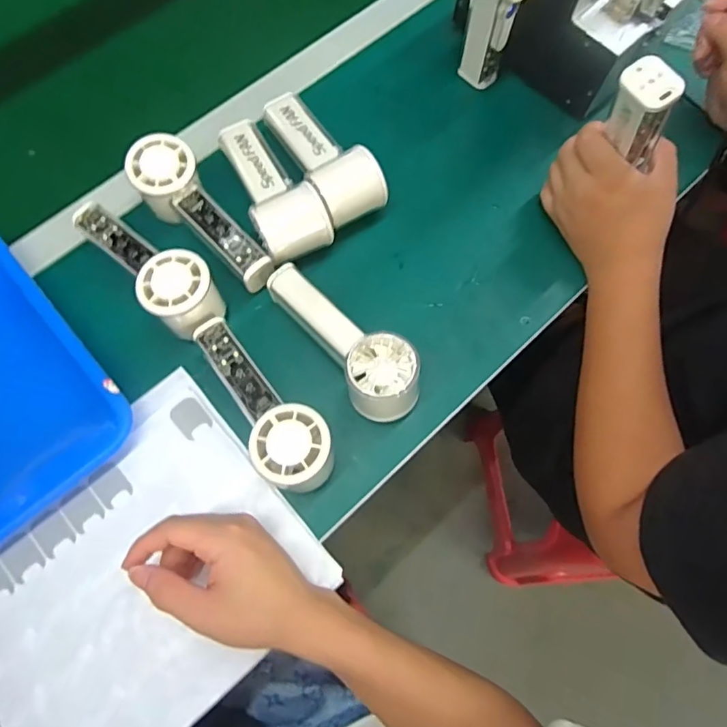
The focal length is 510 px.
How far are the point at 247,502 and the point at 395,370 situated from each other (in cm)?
15.7

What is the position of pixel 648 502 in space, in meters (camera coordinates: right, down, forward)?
(0.199, 0.097, 0.356)

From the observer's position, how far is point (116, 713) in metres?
0.357

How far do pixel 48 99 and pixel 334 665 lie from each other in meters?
0.579

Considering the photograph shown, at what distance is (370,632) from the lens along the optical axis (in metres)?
0.354

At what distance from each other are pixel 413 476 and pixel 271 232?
0.772 metres

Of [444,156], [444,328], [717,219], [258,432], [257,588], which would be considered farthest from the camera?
[717,219]

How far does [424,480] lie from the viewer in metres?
1.101

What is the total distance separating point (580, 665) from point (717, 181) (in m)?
1.460

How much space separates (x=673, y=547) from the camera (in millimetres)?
333

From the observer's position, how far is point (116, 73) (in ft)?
1.747

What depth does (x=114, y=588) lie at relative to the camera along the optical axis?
0.382 metres

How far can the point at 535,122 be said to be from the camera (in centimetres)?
52.0

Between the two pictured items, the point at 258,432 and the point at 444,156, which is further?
the point at 444,156

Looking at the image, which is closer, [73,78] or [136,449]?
[136,449]

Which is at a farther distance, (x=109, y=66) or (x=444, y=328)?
(x=109, y=66)

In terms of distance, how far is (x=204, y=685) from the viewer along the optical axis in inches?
14.50

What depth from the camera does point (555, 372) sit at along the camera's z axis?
0.598m

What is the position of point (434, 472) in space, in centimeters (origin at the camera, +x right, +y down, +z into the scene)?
(15.5, 23.6, 110.9)

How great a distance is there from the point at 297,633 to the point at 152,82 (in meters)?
0.560

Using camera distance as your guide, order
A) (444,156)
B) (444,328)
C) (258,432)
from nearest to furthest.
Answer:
(258,432) → (444,328) → (444,156)

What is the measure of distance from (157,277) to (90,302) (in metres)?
0.097

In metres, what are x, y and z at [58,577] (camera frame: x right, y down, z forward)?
(-0.231, 0.162, 0.386)
